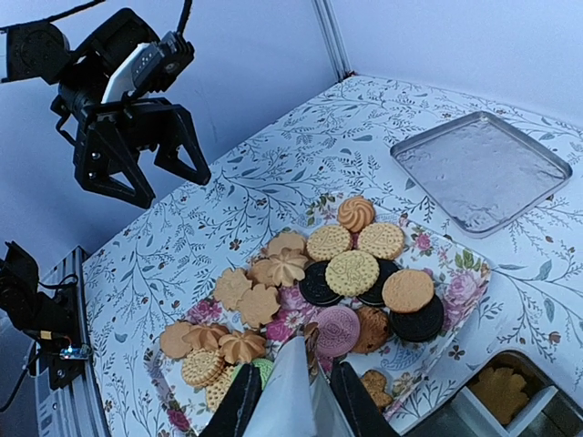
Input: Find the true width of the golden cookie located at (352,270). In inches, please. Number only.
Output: 2
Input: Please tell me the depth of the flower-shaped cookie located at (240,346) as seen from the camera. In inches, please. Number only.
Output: 10
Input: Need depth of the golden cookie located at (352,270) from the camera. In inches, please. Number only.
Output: 11
